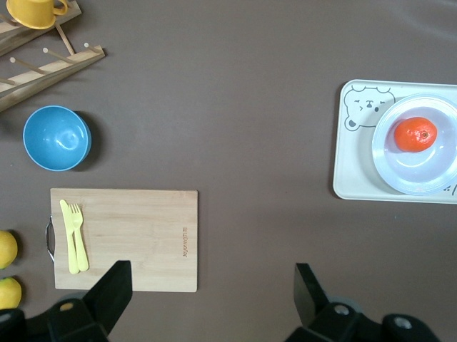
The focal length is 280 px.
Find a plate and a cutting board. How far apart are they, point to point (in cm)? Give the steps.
Plate: at (419, 174), depth ≈ 62.8 cm
Cutting board: at (145, 227), depth ≈ 62.6 cm
Difference in the image plane ≈ 63.7 cm
Depth difference = 62.8 - 62.6 = 0.2 cm
Straight-line distance = √(difference in the image plane² + depth difference²) = √(63.7² + 0.2²) = 63.7 cm
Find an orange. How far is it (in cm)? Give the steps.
Pixel: (415, 135)
Opposite edges: (415, 117), (415, 152)
Apparent size = 152 - 117 = 35 px
Actual size ≈ 7.3 cm
Depth = focal length × actual size / apparent size = 280 × 7.3 / 35 = 58.4 cm
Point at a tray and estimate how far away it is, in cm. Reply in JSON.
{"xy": [365, 99], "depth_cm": 61.3}
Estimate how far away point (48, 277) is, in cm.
64.8
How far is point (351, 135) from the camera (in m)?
0.620
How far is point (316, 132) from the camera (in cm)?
62.2
